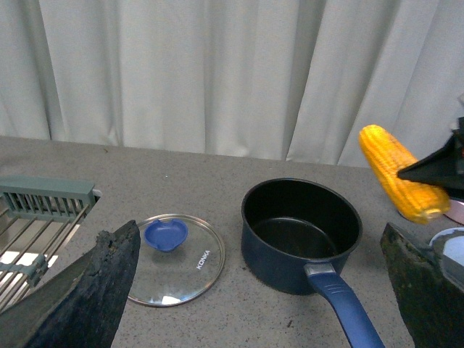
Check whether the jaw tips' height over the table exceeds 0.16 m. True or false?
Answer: true
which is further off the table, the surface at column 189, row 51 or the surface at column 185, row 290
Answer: the surface at column 189, row 51
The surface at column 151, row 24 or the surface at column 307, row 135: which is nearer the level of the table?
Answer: the surface at column 307, row 135
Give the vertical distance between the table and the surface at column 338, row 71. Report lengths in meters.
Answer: 0.225 m
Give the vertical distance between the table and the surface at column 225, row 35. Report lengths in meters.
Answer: 0.273 m
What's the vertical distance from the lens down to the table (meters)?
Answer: 0.352 m
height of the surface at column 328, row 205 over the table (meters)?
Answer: 0.063 m
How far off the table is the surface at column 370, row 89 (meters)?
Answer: 0.196 m
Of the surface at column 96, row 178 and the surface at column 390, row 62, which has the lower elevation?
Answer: the surface at column 96, row 178
